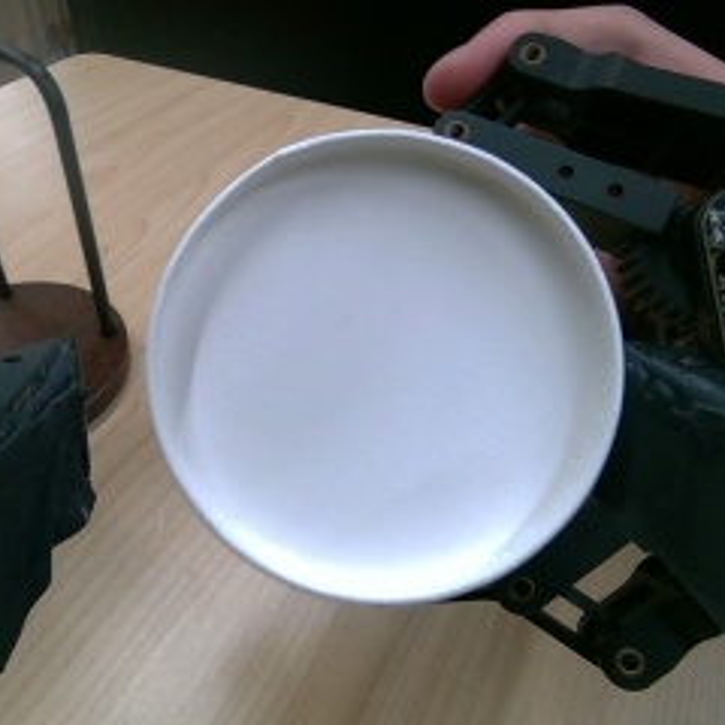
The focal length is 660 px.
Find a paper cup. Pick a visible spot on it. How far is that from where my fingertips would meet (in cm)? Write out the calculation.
Where the fingertips would meet: pixel (334, 400), depth ~ 11.2 cm
Paper cup: pixel (385, 348), depth ~ 10.0 cm
Forward = object depth - fingertip depth = 10.0 - 11.2 = -1.2 cm
Right of the fingertips ~ 0.7 cm
Down from the fingertips ~ -0.9 cm
Total distance = sqrt(forward**2 + right**2 + down**2) = sqrt((-1.2)**2 + 0.7**2 + (-0.9)**2) = 1.7 cm
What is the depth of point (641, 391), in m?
0.084
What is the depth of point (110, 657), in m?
0.206
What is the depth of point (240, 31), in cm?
121.1
